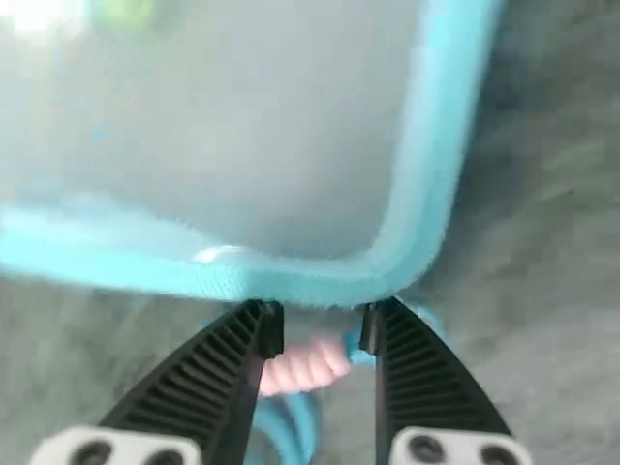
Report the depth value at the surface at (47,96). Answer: 146 mm.
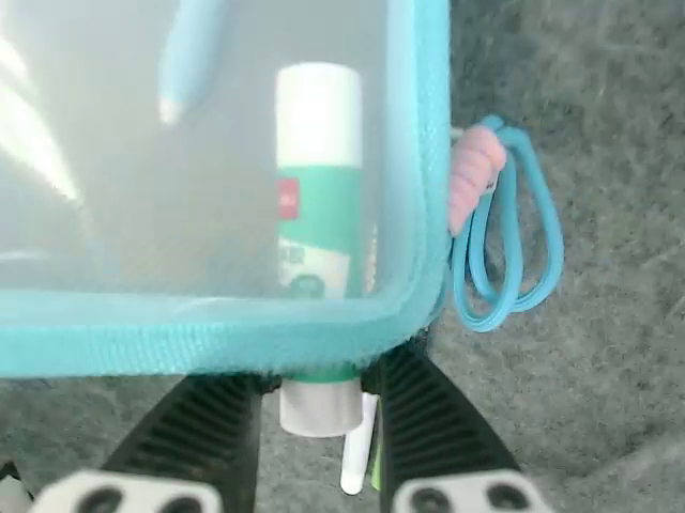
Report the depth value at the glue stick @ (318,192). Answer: 118 mm.
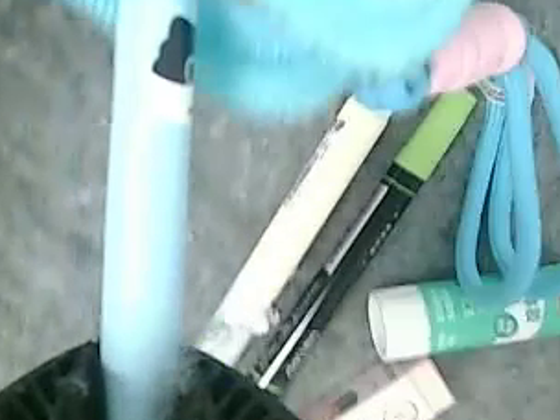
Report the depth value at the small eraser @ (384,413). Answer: 236 mm.
